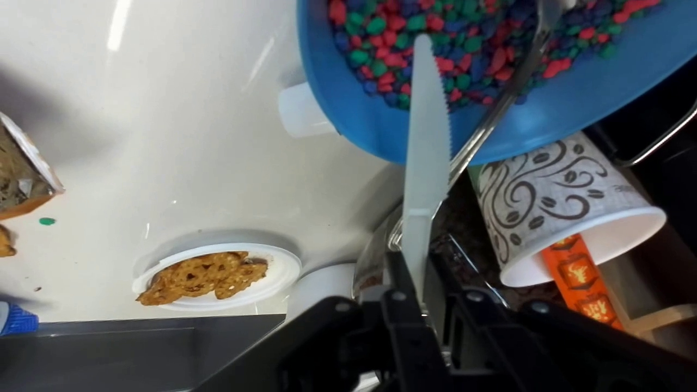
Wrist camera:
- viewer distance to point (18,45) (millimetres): 181
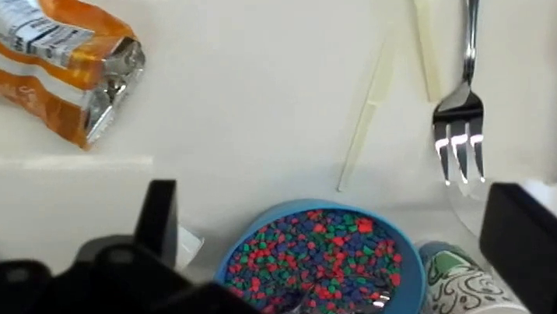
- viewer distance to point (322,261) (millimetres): 486
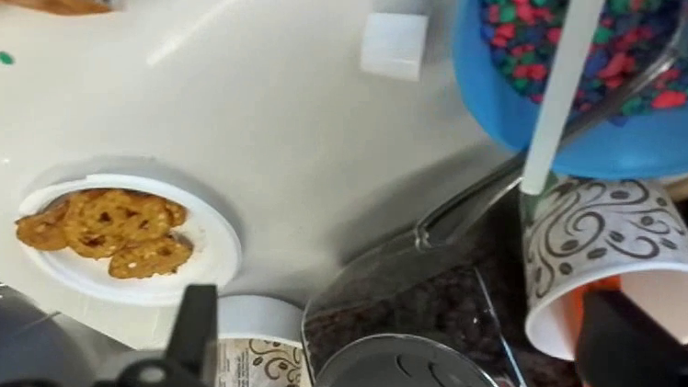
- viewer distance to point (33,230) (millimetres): 437
